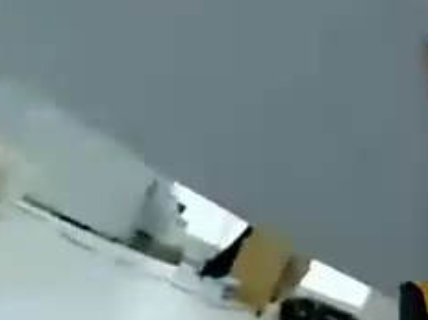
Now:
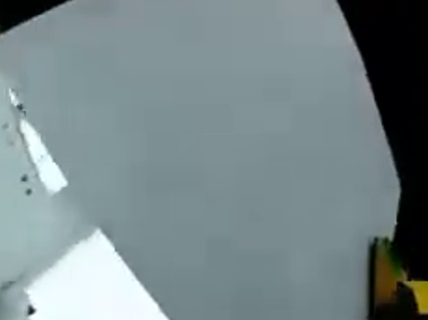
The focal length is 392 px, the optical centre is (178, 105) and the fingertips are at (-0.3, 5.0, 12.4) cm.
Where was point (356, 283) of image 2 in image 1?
[426, 87]
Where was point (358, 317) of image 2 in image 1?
out of view
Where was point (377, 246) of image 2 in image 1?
out of view
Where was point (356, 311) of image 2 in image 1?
out of view
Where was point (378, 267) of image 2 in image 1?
out of view
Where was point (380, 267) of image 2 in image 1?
out of view
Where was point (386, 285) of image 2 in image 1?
out of view
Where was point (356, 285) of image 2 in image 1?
[427, 89]
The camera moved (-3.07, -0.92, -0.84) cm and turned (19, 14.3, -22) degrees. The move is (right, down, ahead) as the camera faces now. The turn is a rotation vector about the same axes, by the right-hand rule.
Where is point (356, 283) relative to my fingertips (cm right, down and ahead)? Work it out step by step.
In image 1: (426, 87)
Lens distortion: too large to triangulate
Estimated depth ≈ 19.1 cm
Right of the camera ≈ 10.2 cm
Down from the camera ≈ 10.2 cm
Offset = (right, down, depth) - fingertips = (10.2, 10.2, 19.1) - (-0.3, 5.0, 12.4) = (10.5, 5.2, 6.7) cm
Between the fingers? no
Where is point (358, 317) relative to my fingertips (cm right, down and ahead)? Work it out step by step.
In image 1: out of view, so can't triangulate
Estimated depth ≈ 19.2 cm
Right of the camera ≈ 10.8 cm
Down from the camera ≈ 12.7 cm
Offset = (right, down, depth) - fingertips = (10.8, 12.7, 19.2) - (-0.3, 5.0, 12.4) = (11.1, 7.7, 6.8) cm
Between the fingers? no
